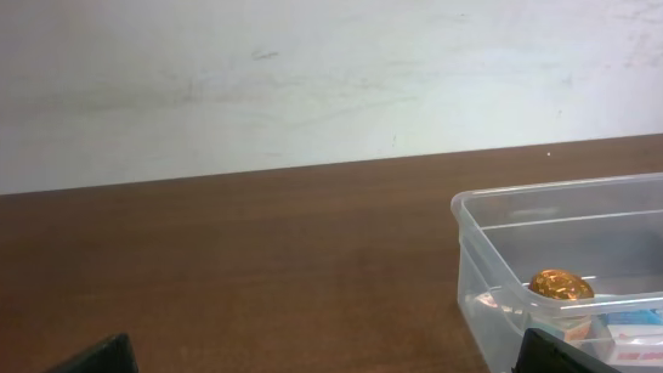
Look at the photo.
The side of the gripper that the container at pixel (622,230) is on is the right.
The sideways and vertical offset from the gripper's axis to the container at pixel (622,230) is 9.7 in to the right and 3.4 in down.
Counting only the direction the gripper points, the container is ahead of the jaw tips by 8.7 in.
